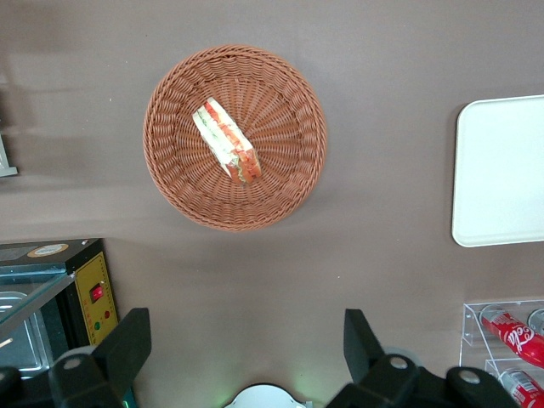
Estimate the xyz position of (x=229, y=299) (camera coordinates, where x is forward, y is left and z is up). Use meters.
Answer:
(0.658, 0.089, -0.182)

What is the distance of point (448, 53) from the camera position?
54.4cm

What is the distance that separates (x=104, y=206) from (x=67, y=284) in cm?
15.9

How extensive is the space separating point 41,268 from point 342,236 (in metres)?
0.507

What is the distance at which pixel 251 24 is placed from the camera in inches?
21.06

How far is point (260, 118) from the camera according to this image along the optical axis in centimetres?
56.0

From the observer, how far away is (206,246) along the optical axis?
24.84 inches

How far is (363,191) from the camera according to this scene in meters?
0.603

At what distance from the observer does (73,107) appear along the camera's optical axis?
56.8cm

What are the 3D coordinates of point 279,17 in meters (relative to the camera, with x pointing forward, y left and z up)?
(0.532, -0.008, 0.310)

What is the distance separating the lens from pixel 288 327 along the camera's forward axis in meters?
0.674

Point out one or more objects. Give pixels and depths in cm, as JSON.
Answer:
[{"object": "counter", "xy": [382, 51], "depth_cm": 54.4}, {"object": "sandwich", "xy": [225, 141], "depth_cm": 47.5}, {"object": "basket", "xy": [293, 183], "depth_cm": 57.1}]

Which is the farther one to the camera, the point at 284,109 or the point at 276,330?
the point at 276,330

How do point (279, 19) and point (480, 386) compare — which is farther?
point (279, 19)

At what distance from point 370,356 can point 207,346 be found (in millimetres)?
643

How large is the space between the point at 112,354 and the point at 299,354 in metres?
0.638

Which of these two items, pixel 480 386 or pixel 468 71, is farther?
pixel 468 71

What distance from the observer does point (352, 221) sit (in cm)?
61.7
